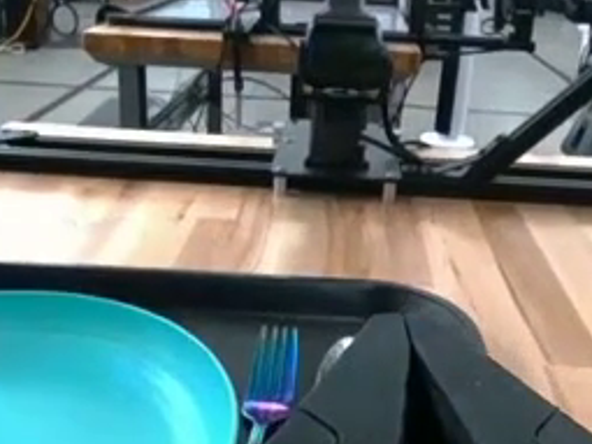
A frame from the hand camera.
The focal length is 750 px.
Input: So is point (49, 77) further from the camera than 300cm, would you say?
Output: yes
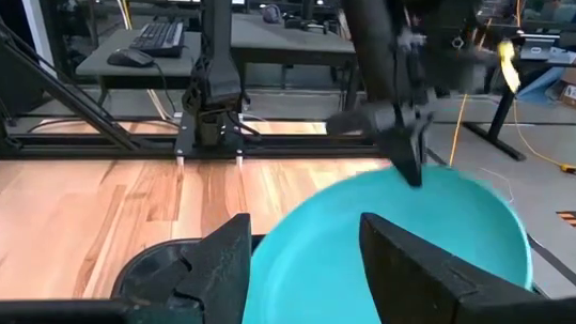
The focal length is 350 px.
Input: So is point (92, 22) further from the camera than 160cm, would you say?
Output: yes
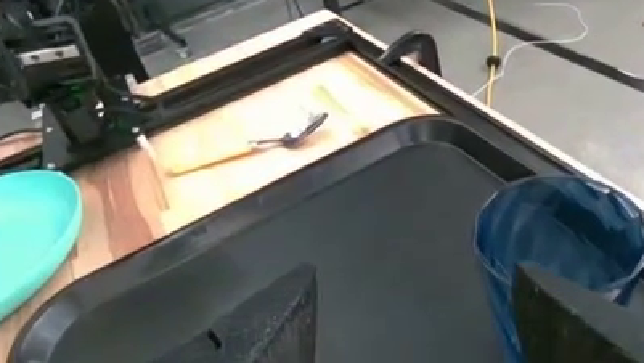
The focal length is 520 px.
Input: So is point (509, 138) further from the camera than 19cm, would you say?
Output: yes
